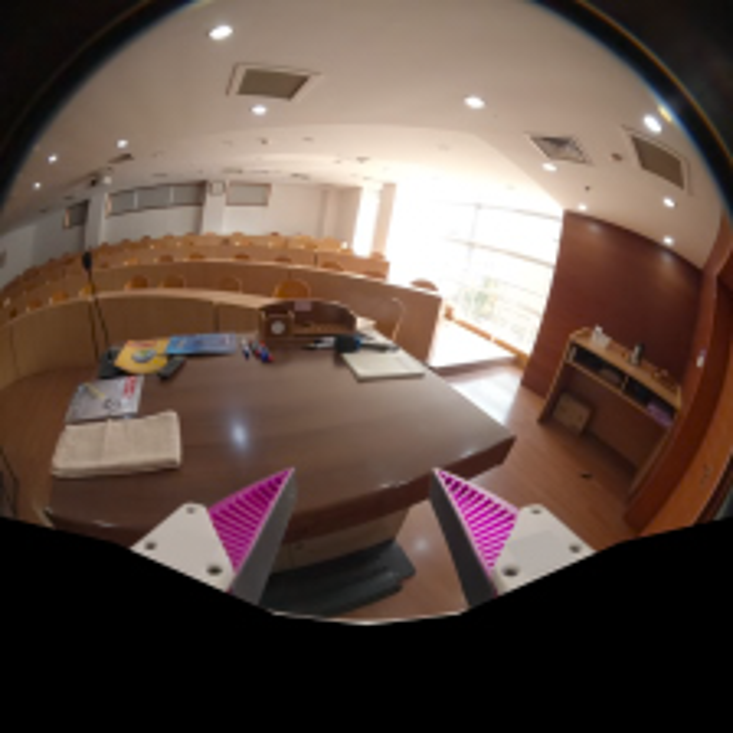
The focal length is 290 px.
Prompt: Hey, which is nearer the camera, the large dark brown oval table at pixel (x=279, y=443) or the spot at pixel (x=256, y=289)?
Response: the large dark brown oval table at pixel (x=279, y=443)

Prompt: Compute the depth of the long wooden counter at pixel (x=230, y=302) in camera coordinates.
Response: about 2.09 m

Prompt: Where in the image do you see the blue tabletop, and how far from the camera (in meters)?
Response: This photo doesn't show any blue tabletop.

